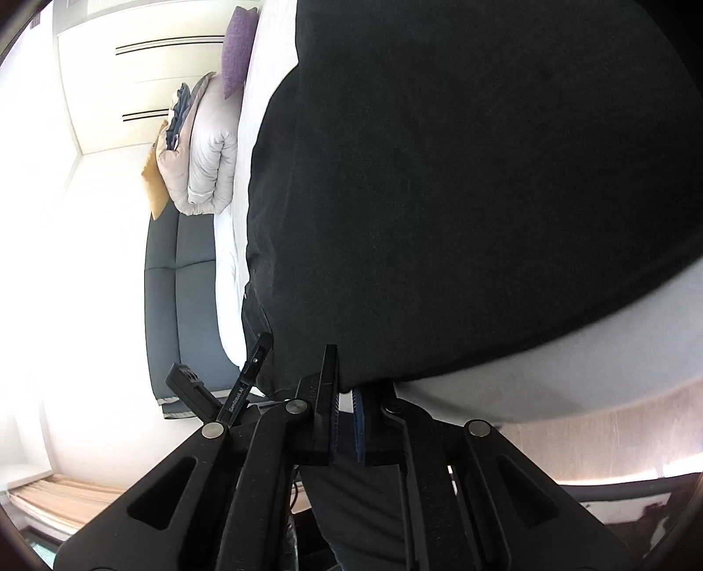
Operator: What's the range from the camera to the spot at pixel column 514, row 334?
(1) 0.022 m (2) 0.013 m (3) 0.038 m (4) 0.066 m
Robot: 4
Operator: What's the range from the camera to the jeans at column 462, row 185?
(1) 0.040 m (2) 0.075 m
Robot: 2
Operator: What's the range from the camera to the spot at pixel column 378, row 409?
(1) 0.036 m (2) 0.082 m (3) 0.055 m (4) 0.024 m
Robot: 2
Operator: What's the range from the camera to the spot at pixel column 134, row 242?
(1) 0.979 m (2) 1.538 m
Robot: 2
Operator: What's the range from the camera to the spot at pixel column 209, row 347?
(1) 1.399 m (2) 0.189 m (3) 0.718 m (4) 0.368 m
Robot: 1
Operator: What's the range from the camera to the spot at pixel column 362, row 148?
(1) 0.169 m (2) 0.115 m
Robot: 2
